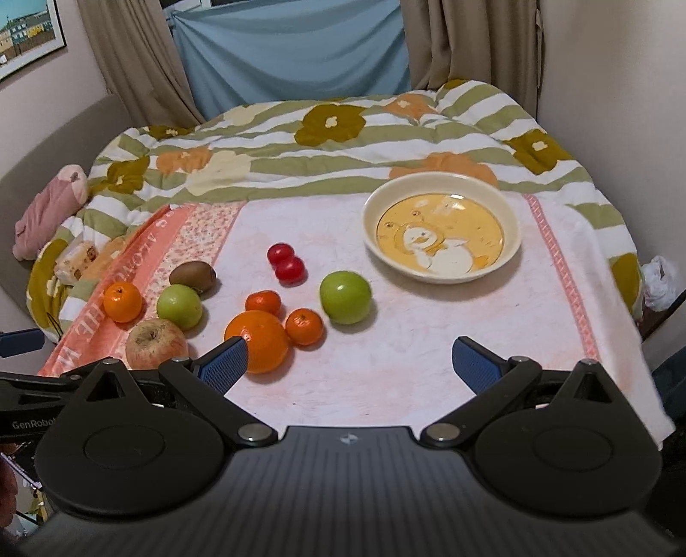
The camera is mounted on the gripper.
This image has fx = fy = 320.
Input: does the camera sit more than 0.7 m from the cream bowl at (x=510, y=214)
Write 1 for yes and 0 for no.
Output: 0
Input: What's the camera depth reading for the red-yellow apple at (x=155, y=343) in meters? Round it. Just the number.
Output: 0.26
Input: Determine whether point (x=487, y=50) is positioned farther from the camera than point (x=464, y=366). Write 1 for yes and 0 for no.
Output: 1
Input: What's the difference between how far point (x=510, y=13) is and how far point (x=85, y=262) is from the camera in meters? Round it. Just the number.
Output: 0.20
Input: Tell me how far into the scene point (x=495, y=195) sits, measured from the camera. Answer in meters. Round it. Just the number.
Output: 0.39
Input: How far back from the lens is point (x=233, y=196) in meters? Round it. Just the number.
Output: 0.87
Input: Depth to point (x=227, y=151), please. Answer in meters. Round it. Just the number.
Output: 1.02
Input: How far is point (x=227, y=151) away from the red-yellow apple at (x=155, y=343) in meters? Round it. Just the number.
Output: 0.93
